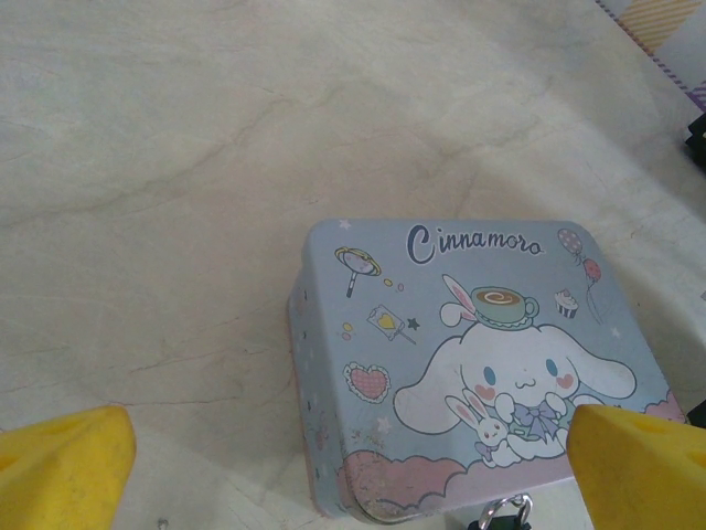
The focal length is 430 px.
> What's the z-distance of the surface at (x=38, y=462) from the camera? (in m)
0.067 m
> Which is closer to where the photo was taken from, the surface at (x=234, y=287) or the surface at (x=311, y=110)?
the surface at (x=234, y=287)
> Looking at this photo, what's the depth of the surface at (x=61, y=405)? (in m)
0.202 m
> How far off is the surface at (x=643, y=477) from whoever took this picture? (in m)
0.072 m
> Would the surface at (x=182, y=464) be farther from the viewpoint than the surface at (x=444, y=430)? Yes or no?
yes
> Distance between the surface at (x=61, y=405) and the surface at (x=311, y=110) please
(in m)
0.268 m
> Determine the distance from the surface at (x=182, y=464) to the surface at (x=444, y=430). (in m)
0.125 m
